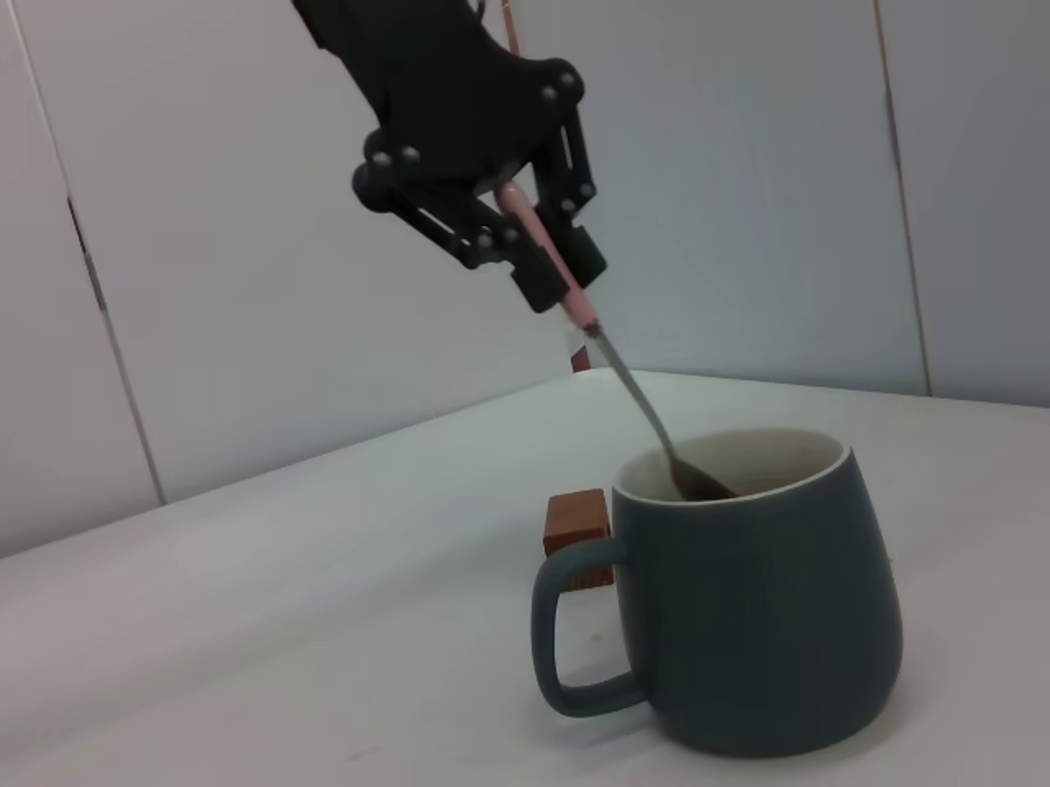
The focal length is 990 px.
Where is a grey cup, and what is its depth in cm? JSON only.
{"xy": [760, 610], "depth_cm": 30.3}
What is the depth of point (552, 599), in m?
0.320
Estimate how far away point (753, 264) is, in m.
0.785
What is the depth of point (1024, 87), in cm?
55.9
